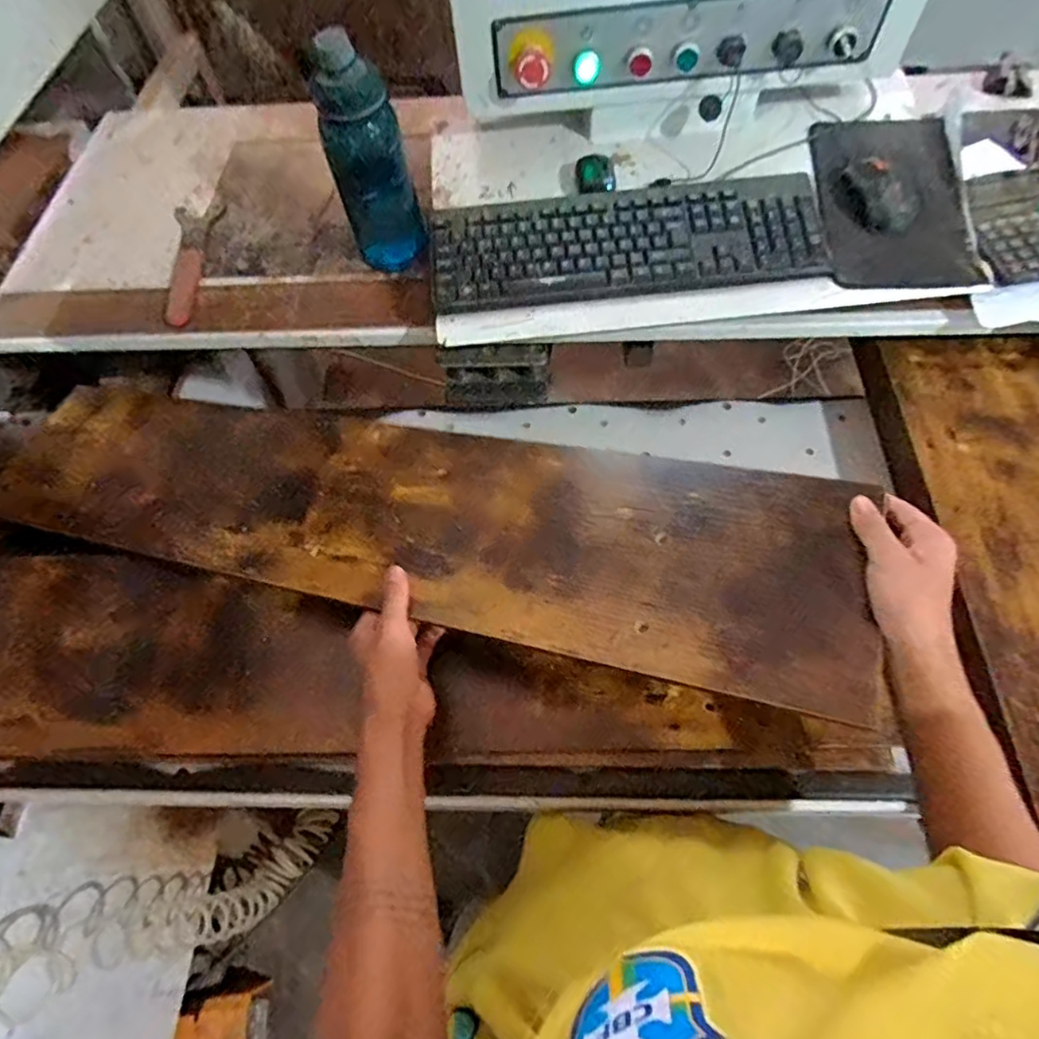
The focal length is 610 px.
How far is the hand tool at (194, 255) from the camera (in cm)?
79.6
